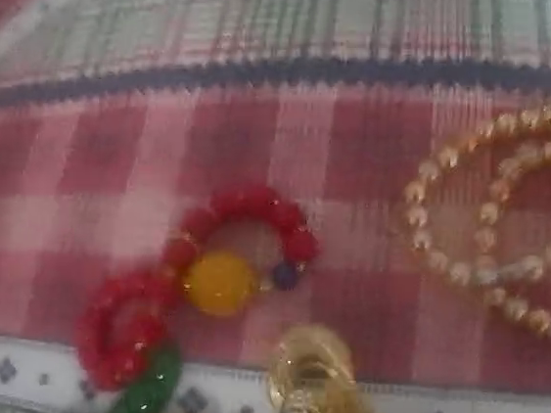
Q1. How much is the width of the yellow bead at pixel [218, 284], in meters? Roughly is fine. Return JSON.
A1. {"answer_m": 0.02}

